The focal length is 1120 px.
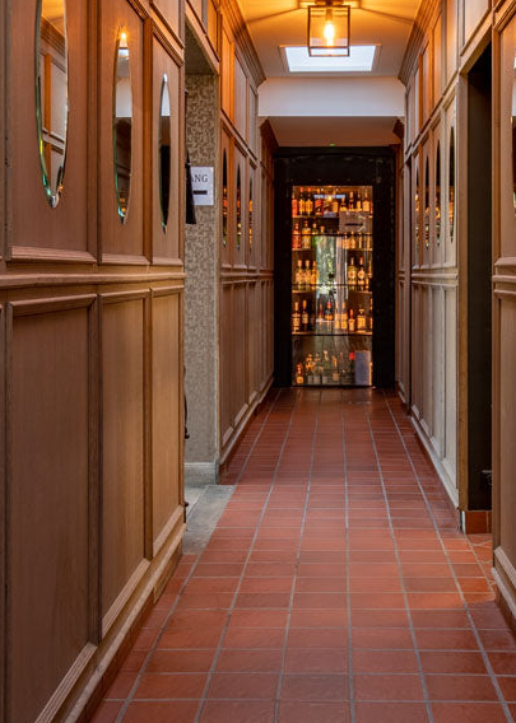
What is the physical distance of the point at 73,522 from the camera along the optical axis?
3178 millimetres

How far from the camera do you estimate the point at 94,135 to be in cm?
330

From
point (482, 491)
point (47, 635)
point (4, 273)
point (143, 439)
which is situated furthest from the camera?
point (482, 491)

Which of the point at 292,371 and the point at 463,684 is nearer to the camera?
the point at 463,684

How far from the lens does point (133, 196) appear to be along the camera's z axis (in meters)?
4.07

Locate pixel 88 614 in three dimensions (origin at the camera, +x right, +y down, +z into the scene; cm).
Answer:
(-49, 73, 340)

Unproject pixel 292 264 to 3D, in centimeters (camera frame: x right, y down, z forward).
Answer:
(41, -117, 1339)

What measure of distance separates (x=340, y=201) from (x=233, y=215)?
205 inches

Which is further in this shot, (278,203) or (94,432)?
(278,203)

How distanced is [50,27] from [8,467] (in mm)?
1113

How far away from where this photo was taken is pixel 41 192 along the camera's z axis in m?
2.74

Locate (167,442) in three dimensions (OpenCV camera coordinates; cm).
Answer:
(-39, 34, 491)

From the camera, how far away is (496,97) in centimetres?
437

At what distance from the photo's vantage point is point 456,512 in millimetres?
5968

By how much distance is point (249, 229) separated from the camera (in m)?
9.70

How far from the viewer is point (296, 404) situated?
38.2 ft

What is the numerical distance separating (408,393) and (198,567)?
19.2 ft

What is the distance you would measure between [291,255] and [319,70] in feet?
10.3

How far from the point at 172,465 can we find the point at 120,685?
61.2 inches

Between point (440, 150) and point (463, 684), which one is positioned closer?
point (463, 684)

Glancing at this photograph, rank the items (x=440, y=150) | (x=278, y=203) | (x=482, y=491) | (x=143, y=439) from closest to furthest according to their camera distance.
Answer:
(x=143, y=439) < (x=482, y=491) < (x=440, y=150) < (x=278, y=203)

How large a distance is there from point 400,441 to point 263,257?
332 cm

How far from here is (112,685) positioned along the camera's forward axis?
3.62 m
